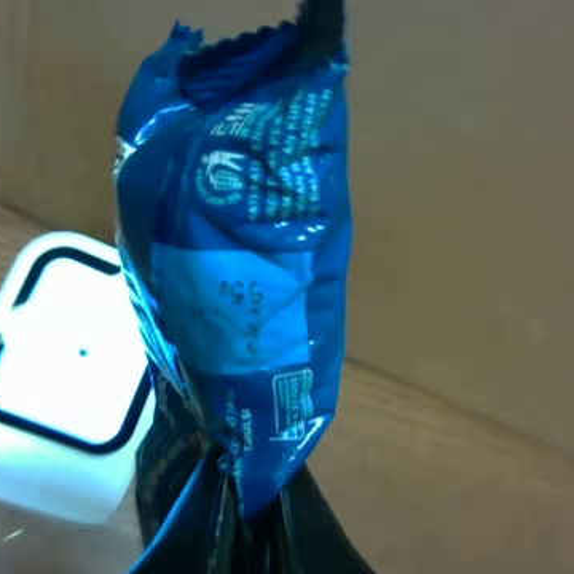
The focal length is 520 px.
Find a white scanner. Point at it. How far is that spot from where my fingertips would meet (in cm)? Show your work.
Where the fingertips would meet: at (250, 474), depth ≈ 9.5 cm
White scanner: at (45, 412), depth ≈ 22.8 cm
Ahead = object depth - fingertip depth = 22.8 - 9.5 = 13.3 cm
Right of the fingertips ≈ -9.1 cm
Down from the fingertips ≈ 2.2 cm
Total distance = √(ahead² + right² + down²) = √(13.3² + (-9.1)² + 2.2²) = 16.3 cm
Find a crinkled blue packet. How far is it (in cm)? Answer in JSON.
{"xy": [233, 128], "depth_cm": 7.0}
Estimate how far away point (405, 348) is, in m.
0.37
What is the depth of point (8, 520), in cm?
26.0
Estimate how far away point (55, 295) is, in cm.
24.2
